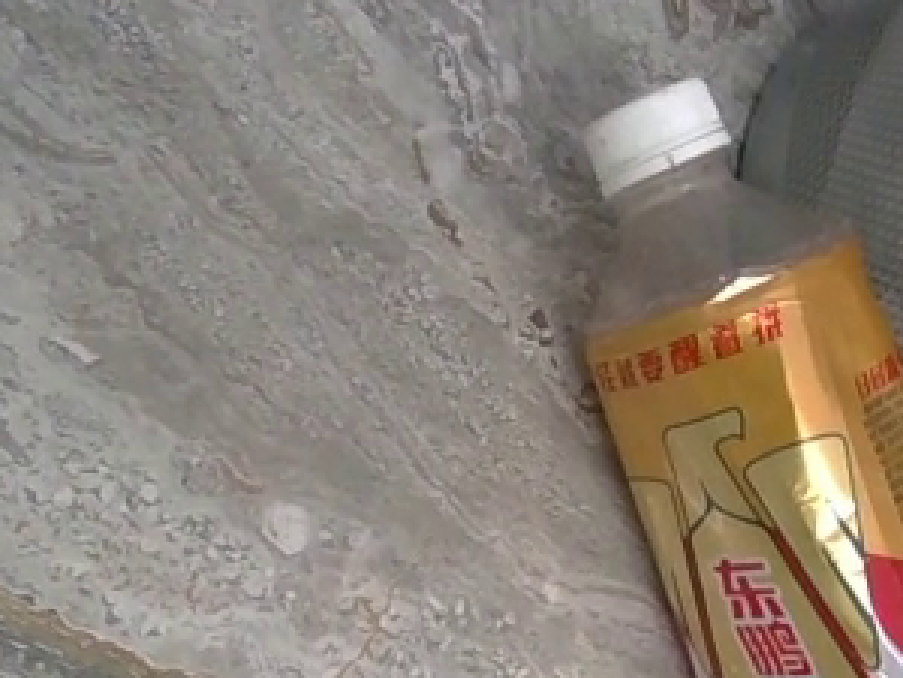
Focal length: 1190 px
Numbering the items starting from the image's right edge, which gets number 1, the bottle @ 832,580 or the white cap @ 669,128?
a) the bottle
b) the white cap
a)
Which would need the larger protective sleeve, the white cap @ 669,128 or the bottle @ 832,580?
a) the bottle
b) the white cap
a)
If a label said the bottle @ 832,580 is longer than the white cap @ 669,128, would the label be inaccurate?
a) yes
b) no
b)
One statement says the white cap @ 669,128 is right of the image centre; another says it is left. Which should be rejected, the first or the second?
a) the first
b) the second
b)
